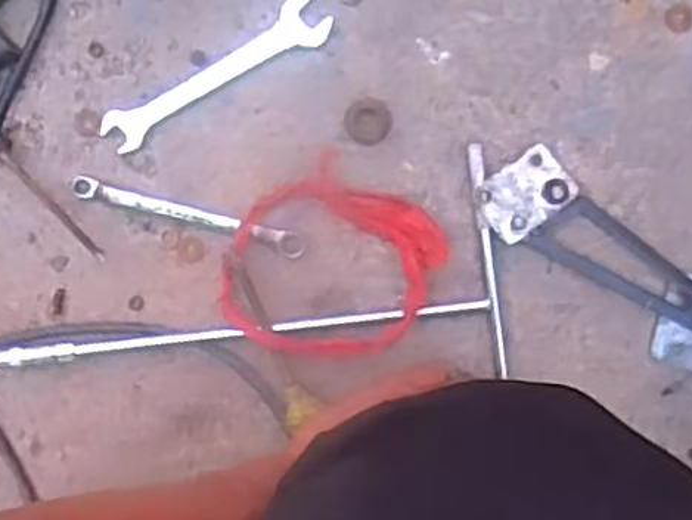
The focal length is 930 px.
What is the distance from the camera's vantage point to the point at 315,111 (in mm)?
527

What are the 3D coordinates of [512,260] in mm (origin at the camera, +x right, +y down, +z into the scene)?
(94, 0, 521)

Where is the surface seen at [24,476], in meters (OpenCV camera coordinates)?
(-0.199, 0.134, 0.570)

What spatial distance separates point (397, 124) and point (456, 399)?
0.23 metres

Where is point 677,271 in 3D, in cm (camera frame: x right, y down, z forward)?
(18.6, 0.6, 52.1)

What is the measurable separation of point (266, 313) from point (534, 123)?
0.615 ft

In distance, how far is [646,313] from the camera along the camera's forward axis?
1.726 ft

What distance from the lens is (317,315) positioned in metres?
0.54

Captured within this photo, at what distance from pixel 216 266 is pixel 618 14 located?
26.5 cm

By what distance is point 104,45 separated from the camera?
52.8 cm

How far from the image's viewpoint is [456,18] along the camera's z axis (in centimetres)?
51.3

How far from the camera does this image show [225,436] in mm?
559

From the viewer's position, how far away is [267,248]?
532 mm

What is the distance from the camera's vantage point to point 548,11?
51.0cm

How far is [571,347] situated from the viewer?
53.1 cm

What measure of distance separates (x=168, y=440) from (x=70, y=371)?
0.07 meters

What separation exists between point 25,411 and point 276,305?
0.559 feet

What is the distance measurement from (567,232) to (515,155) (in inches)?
2.04
